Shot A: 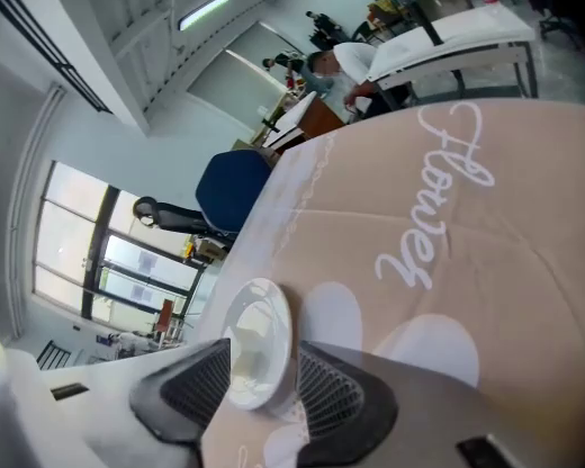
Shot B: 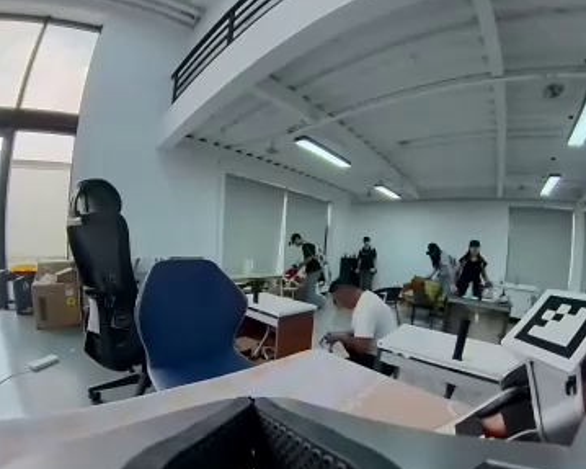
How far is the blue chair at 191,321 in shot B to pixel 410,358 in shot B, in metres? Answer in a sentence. Pixel 410,358 in shot B lies at a distance from the blue chair at 191,321 in shot B of about 0.942 m.
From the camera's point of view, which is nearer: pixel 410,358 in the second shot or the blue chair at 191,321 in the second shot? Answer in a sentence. Comparing how far pixel 410,358 in the second shot and the blue chair at 191,321 in the second shot are from the camera, the nearer is the blue chair at 191,321 in the second shot.
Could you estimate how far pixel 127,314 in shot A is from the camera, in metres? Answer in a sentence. In camera coordinates, pixel 127,314 in shot A has a depth of 2.624 m.
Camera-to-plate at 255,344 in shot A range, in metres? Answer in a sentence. Seen from the camera, the plate at 255,344 in shot A lies at a depth of 0.164 m.
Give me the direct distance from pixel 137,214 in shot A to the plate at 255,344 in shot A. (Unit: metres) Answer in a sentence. The segment joining pixel 137,214 in shot A and the plate at 255,344 in shot A has a length of 1.157 m.
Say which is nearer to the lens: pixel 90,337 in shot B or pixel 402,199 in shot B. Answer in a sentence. Measured from the camera, the closer of pixel 90,337 in shot B and pixel 402,199 in shot B is pixel 90,337 in shot B.
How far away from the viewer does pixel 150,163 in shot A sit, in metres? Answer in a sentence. Pixel 150,163 in shot A sits 2.506 m from the camera.
